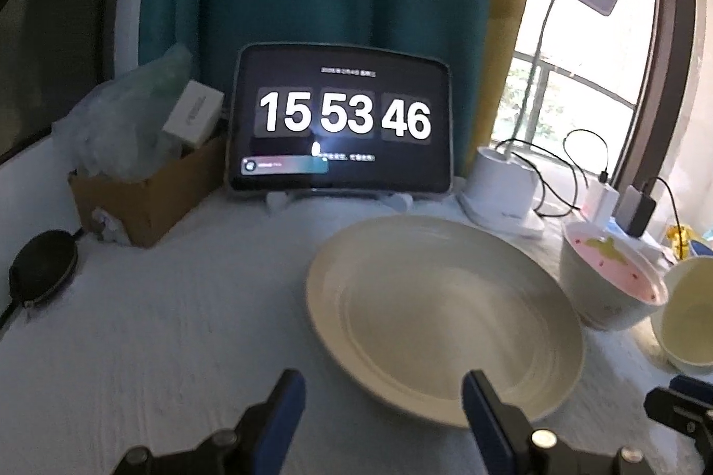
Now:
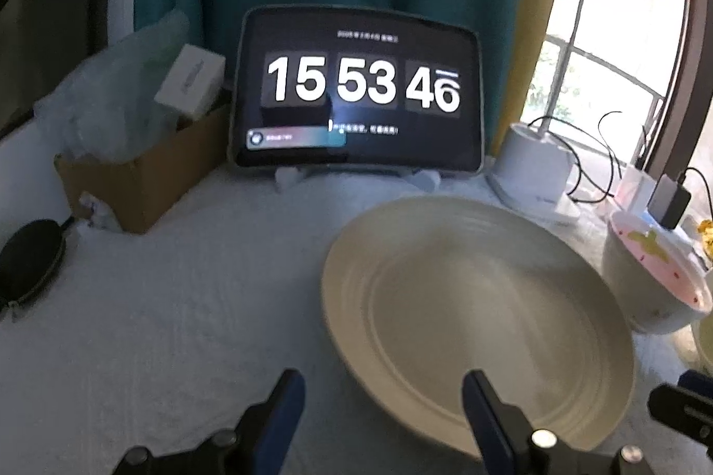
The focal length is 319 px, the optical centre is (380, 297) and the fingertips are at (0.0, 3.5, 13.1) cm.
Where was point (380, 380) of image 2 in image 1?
[364, 372]
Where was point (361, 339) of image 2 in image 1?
[340, 337]
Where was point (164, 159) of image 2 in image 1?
[169, 180]
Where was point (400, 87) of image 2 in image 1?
[376, 118]
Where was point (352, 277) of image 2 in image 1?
[333, 284]
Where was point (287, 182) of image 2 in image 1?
[277, 204]
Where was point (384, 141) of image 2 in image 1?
[362, 168]
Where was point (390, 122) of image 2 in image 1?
[367, 150]
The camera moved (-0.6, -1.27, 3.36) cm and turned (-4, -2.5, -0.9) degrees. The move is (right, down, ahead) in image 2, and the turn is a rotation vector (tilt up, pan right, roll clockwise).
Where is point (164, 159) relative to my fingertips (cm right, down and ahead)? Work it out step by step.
Same point in image 1: (169, 180)
Lens distortion: too large to triangulate
Depth ≈ 18.5 cm
Right of the camera ≈ -16.4 cm
Down from the camera ≈ -10.5 cm
From the fingertips = (right, down, depth) − fingertips = (-16.4, -10.5, 18.5) − (0.0, 3.5, 13.1) = (-16.4, -14.0, 5.4) cm
Is that point where the fingertips would close? no
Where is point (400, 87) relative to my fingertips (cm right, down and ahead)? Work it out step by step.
Same point in image 1: (376, 118)
Lens distortion: too large to triangulate
Depth ≈ 25.6 cm
Right of the camera ≈ 1.9 cm
Down from the camera ≈ -20.0 cm
From the fingertips = (right, down, depth) − fingertips = (1.9, -20.0, 25.6) − (0.0, 3.5, 13.1) = (1.9, -23.5, 12.5) cm
Is that point where the fingertips would close? no
